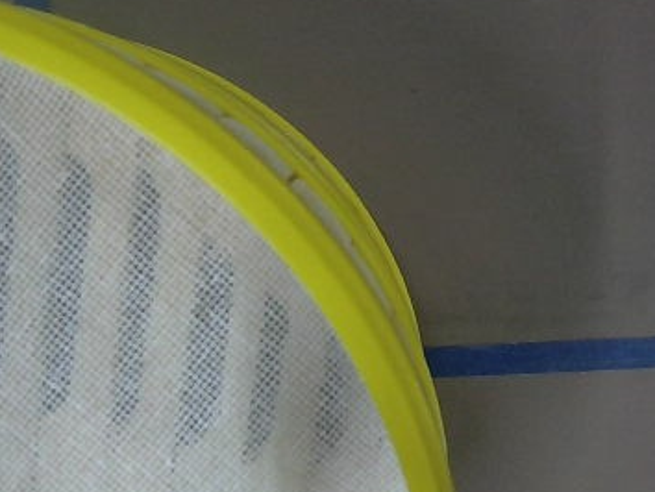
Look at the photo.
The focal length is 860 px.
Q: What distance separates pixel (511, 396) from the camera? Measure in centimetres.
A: About 25.9 centimetres
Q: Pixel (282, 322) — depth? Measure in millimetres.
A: About 167 millimetres
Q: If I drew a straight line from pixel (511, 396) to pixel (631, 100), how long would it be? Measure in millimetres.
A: About 95 millimetres
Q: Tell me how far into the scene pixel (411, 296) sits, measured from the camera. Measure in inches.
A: About 10.1 inches
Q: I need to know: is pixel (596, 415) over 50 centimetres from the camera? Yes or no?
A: No
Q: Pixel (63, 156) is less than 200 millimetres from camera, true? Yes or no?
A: Yes
